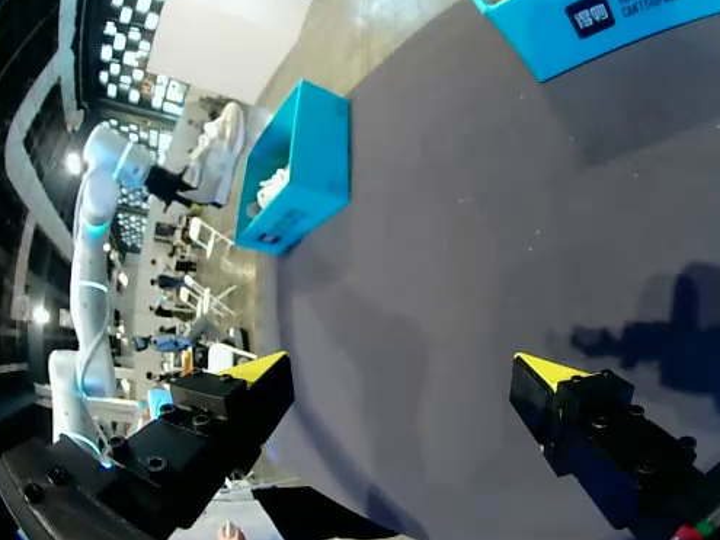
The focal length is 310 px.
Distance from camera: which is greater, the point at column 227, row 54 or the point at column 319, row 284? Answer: The point at column 227, row 54.
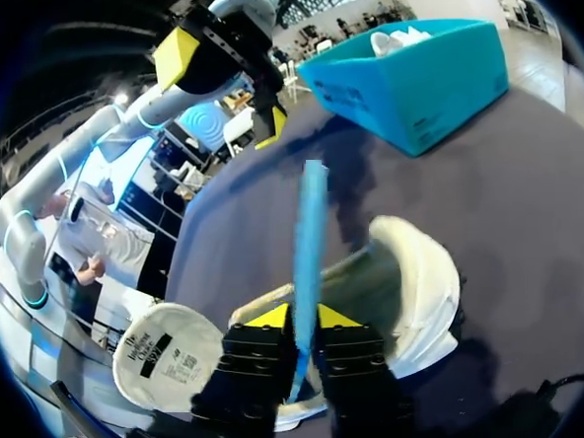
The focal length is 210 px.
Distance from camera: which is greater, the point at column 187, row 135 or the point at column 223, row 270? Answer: The point at column 187, row 135.
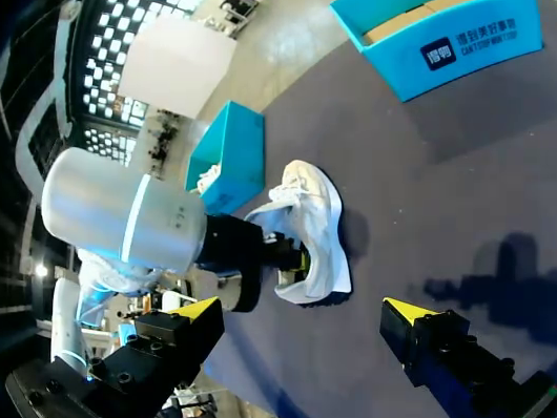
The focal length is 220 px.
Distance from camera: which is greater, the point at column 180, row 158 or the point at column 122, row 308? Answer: The point at column 180, row 158.
